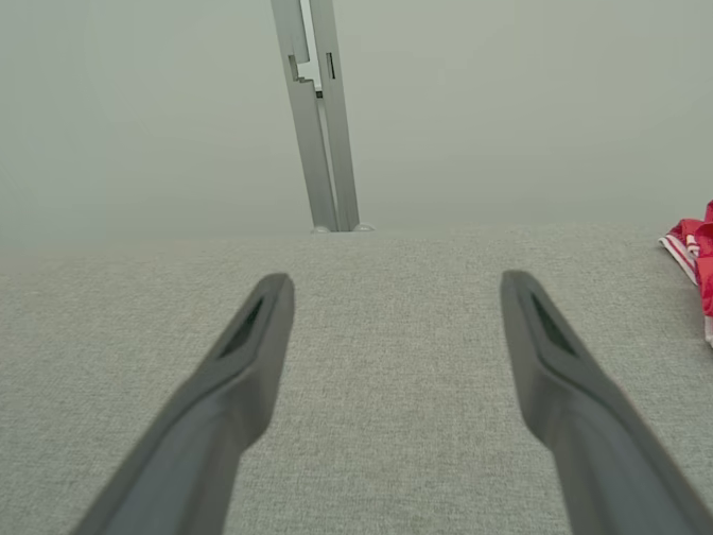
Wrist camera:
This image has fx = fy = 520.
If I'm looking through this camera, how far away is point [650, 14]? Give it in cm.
From the viewpoint of this photo, point [650, 14] is 62.1 cm away.

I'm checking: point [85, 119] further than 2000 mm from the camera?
no

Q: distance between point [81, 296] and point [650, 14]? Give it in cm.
Between point [81, 296] and point [650, 14], the distance is 71.1 cm.

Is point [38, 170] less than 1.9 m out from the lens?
yes

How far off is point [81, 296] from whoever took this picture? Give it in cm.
Relative to the camera, point [81, 296] sits at a depth of 44.9 cm.

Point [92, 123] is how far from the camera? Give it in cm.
Point [92, 123] lies at roughly 81.5 cm from the camera.

